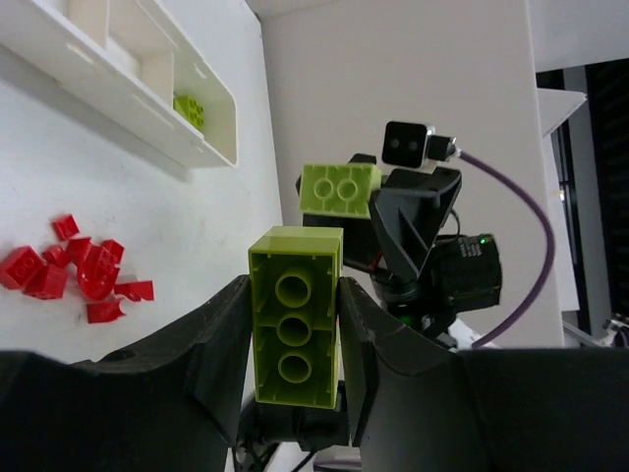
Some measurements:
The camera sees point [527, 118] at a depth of 76.0 centimetres.
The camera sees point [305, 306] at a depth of 14.2 centimetres.
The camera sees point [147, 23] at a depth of 34.1 centimetres.
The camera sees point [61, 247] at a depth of 27.1 centimetres.
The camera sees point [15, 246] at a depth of 24.5 centimetres.
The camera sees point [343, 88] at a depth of 82.8 centimetres.
